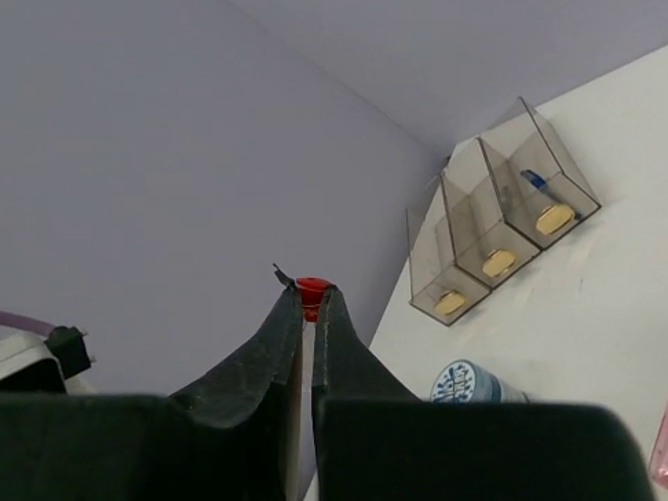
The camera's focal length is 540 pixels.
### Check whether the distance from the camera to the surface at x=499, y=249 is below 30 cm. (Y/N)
N

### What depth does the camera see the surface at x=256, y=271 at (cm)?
82.1 cm

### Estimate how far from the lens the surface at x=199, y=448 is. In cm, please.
4.3 cm

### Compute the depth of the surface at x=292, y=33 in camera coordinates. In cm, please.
88.0 cm

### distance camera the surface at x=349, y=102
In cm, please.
94.6 cm

